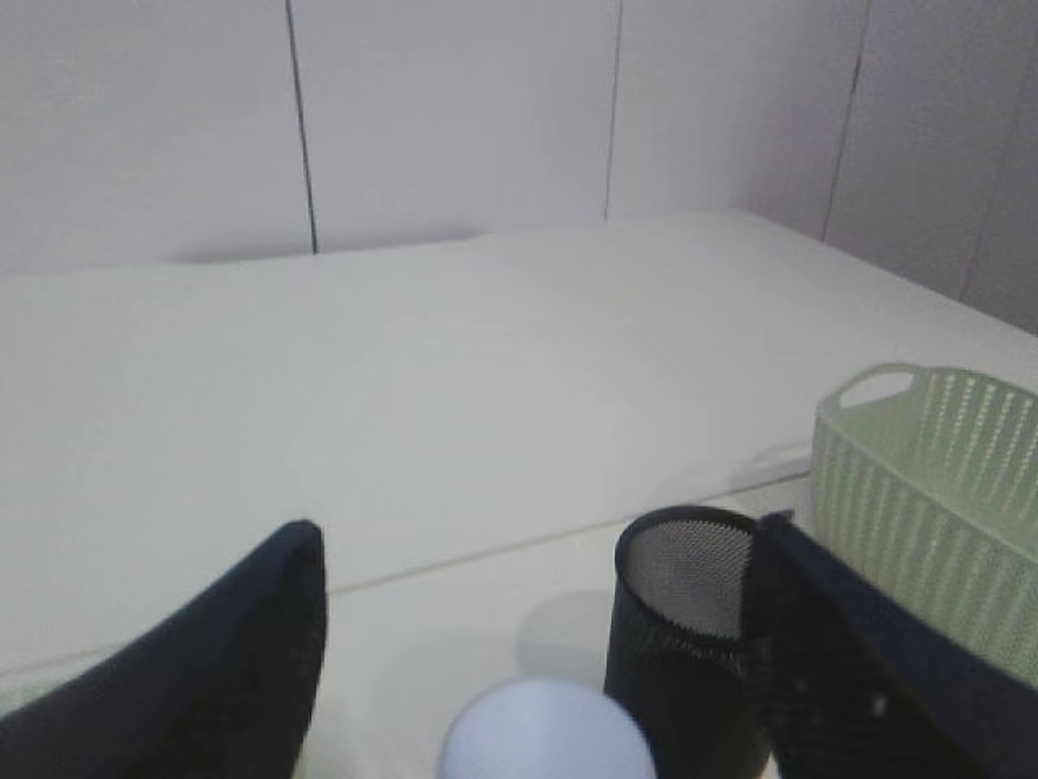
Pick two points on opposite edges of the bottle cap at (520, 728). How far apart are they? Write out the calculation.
Real size ≈ 3.3 cm
Edges: (451, 728), (636, 728)
Apparent size = 636 − 451 = 185 px
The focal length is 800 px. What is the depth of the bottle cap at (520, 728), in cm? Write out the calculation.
Distance = focal length × real size / apparent size = 800 × 3.3 / 185 = 14.3 cm
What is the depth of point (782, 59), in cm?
102.2
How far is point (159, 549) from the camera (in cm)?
47.7
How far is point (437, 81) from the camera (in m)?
0.884
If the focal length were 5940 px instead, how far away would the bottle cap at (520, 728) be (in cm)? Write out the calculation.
Distance = focal length × real size / apparent size = 5940 × 3.3 / 185 = 106.0 cm
